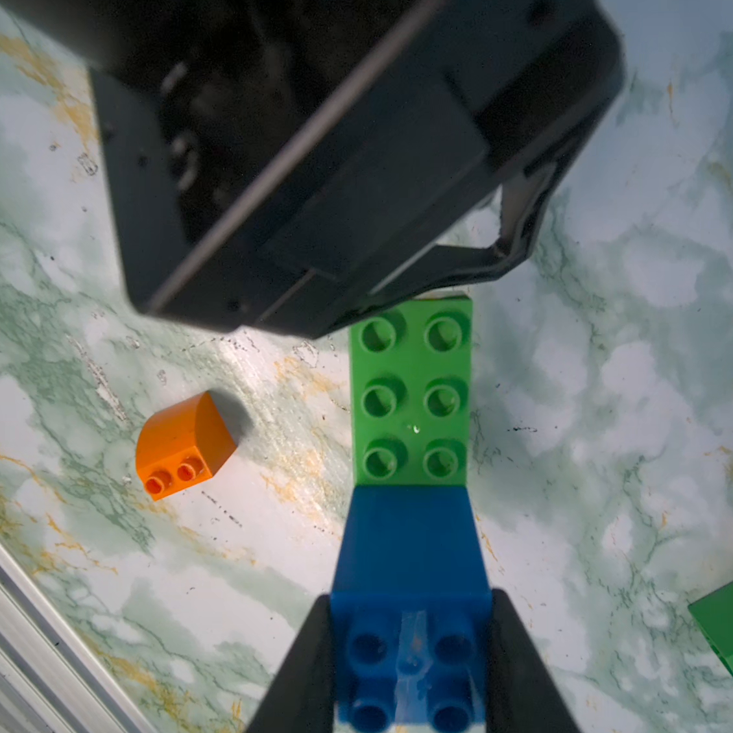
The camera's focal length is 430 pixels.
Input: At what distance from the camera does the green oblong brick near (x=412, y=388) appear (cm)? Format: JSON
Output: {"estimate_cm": 11.1}
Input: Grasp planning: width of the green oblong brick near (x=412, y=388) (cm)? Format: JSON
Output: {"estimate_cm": 3.0}
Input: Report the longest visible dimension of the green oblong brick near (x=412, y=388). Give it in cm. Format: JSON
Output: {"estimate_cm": 4.5}
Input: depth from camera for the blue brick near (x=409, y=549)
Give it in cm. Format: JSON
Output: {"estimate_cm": 9.4}
